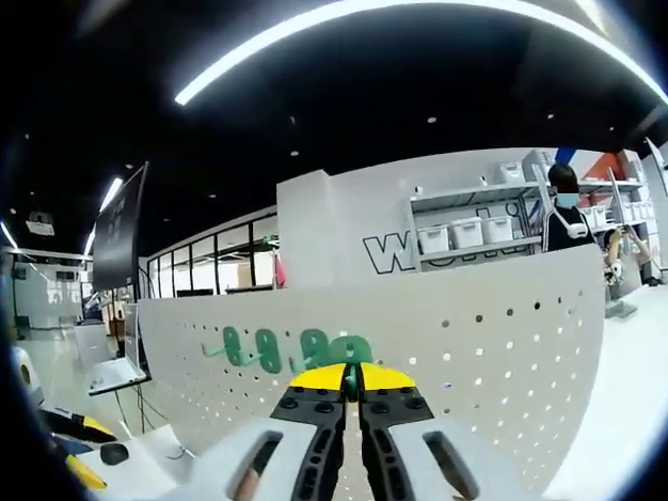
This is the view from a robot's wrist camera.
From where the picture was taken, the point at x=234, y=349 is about 21.0 centimetres away.
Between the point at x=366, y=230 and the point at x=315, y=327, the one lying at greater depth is the point at x=366, y=230.
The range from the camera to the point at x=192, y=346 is 24.1 centimetres.
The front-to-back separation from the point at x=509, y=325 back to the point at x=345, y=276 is 260.7 centimetres.
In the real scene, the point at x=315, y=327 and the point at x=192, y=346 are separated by 19.9 centimetres, point to point.
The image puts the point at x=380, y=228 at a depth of 266.0 centimetres.
